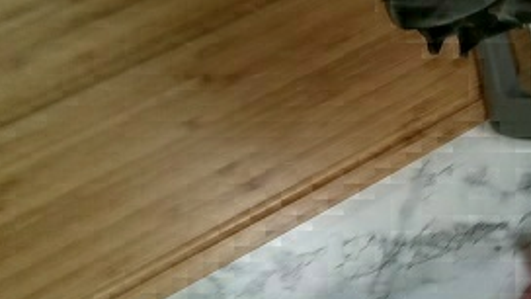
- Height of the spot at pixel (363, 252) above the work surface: 0 centimeters
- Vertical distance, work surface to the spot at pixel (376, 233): 0 centimeters
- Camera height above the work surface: 40 centimeters
